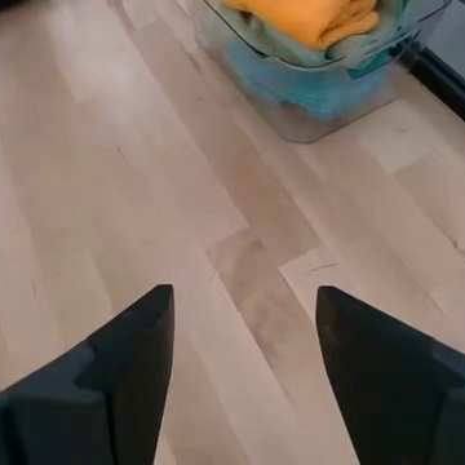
### gripper pushed 400 mm where it points... still short of the orange cloth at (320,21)? Yes or no?
no

### What horizontal-and-vertical displacement aligns the gripper with the orange cloth in mm?
You point straight at the orange cloth after moving 79 mm to the right and 99 mm up.

